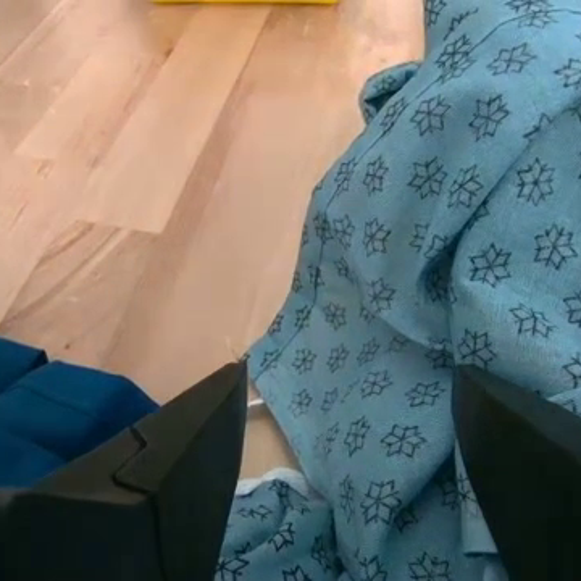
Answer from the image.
Forward distance along the approach axis, fingertips to the light-blue patterned garment located at (573, 228)?
Answer:
0.9 cm
How much should the claw move across and up or down to aim at the light-blue patterned garment located at (573, 228)?
Answer:
right: 4.3 cm; up: 3.2 cm
